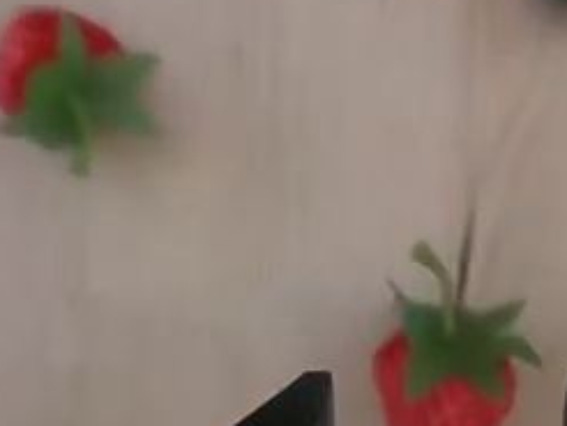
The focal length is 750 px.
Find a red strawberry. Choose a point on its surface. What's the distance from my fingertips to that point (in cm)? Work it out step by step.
Where the fingertips would meet: at (433, 409), depth ≈ 11.0 cm
Red strawberry: at (67, 79), depth ≈ 17.1 cm
Ahead = object depth − fingertip depth = 17.1 − 11.0 = 6.1 cm
Right of the fingertips ≈ -7.8 cm
Down from the fingertips ≈ -6.5 cm
Straight-line distance = √(ahead² + right² + down²) = √(6.1² + (-7.8)² + (-6.5)²) = 11.8 cm
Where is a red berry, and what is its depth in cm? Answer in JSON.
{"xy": [457, 413], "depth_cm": 15.8}
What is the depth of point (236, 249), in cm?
19.2
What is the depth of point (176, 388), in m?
0.189
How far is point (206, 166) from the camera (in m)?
0.195
